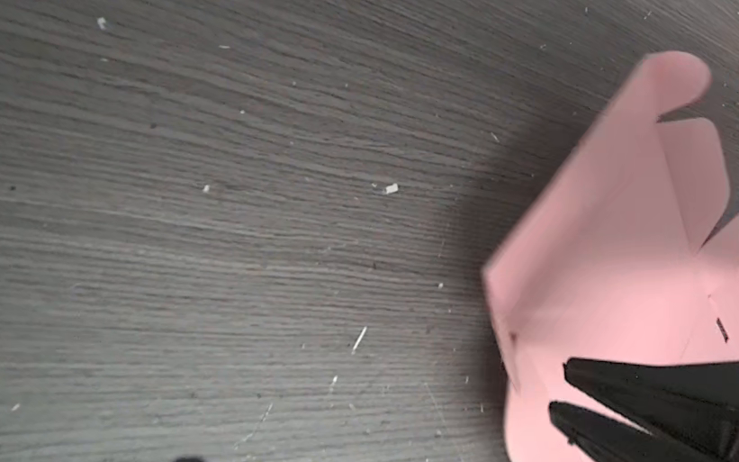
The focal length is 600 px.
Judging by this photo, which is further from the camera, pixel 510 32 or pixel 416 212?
pixel 510 32

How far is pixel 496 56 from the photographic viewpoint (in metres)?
0.28

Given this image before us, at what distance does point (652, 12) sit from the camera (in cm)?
33.9

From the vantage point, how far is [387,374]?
10.24 inches

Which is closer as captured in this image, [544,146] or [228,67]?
[228,67]

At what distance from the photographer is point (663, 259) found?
13.79 inches

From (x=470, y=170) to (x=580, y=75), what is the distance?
3.66 inches

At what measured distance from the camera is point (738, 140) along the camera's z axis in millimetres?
394

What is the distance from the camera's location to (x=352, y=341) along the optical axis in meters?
0.25

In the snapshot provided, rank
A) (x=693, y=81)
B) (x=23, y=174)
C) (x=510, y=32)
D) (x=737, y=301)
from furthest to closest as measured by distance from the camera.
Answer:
(x=737, y=301)
(x=693, y=81)
(x=510, y=32)
(x=23, y=174)

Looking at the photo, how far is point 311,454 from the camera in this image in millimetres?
246

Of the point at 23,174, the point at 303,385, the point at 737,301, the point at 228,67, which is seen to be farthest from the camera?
the point at 737,301

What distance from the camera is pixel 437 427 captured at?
0.27 meters

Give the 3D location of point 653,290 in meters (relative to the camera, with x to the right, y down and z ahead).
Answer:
(0.173, 0.033, 0.346)

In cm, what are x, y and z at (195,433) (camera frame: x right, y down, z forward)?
(-5.4, 6.1, 22.5)

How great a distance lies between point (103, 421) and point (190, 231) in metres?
0.06

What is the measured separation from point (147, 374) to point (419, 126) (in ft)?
0.43

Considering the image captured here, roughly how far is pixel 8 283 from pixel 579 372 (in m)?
0.18

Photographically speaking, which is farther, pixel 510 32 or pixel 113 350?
pixel 510 32

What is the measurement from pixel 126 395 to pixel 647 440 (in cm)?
16.3

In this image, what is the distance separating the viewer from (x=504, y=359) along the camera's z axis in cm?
28.9

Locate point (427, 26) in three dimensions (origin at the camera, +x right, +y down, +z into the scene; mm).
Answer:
(27, -85, 260)

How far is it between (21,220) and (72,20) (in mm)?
57
